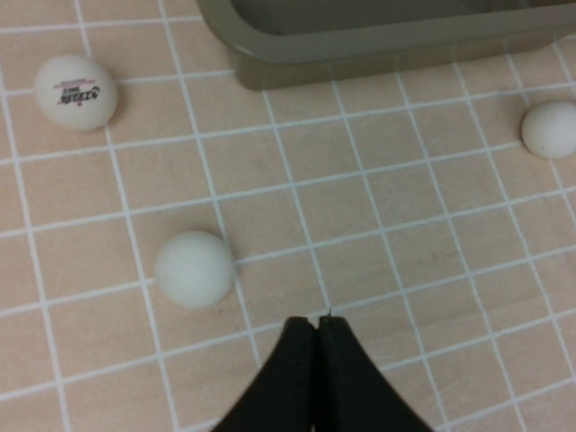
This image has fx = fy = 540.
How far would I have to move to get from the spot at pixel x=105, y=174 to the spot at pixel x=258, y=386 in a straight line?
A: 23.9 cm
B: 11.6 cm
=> A: 23.9 cm
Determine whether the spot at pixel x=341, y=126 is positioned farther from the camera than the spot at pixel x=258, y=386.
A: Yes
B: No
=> A: Yes
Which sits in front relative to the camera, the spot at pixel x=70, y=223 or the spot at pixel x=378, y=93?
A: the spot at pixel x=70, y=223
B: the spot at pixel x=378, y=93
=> A: the spot at pixel x=70, y=223
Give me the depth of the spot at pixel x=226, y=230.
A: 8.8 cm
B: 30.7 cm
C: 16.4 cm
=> B: 30.7 cm
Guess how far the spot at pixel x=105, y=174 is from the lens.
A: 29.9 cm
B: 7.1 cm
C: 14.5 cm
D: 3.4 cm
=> A: 29.9 cm
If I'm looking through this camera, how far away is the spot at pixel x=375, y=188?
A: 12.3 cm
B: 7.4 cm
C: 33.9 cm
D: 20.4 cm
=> C: 33.9 cm
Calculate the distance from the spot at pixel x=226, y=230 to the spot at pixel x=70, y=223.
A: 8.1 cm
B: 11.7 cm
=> A: 8.1 cm
